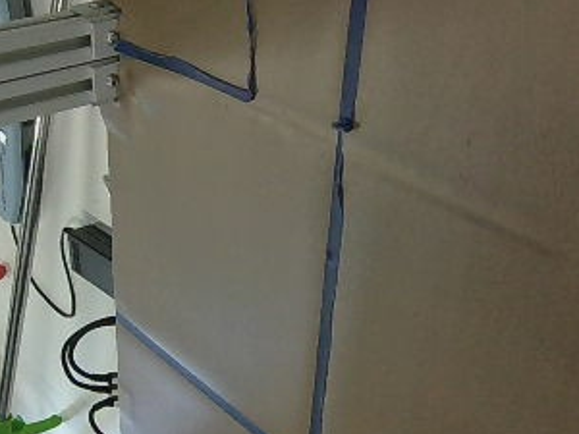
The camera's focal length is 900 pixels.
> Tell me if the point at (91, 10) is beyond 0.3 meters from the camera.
yep
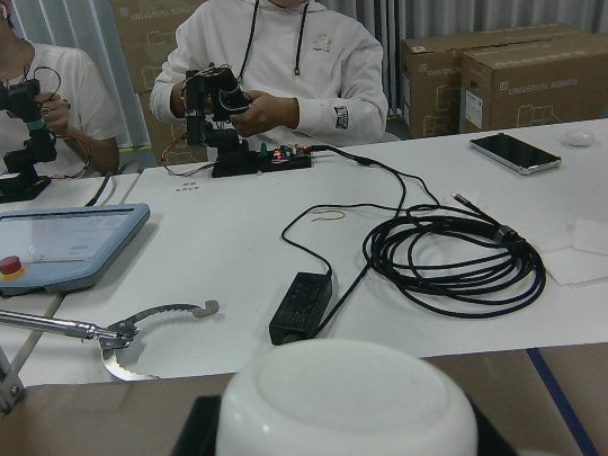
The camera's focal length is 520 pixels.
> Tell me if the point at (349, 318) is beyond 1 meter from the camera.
nope
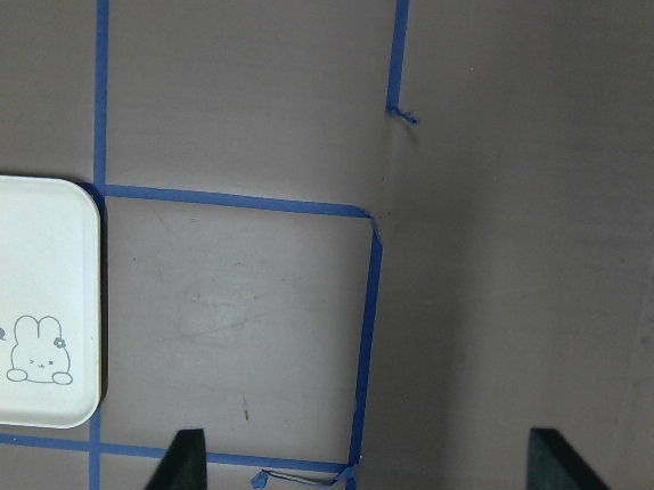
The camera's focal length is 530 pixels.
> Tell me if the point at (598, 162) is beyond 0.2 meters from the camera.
yep
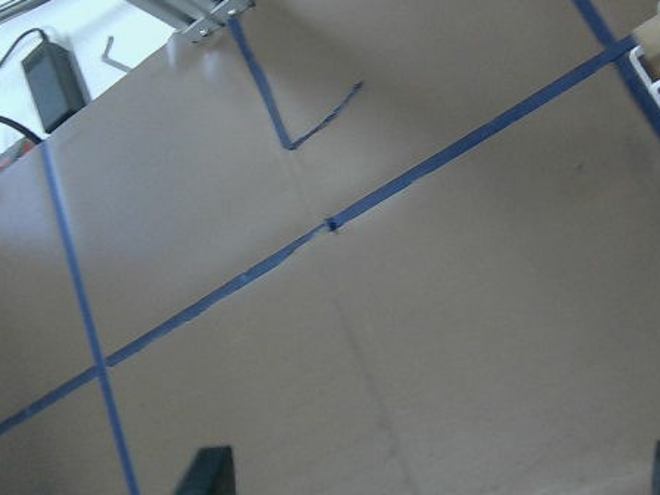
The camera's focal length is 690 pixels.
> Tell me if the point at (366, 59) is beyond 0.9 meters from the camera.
nope
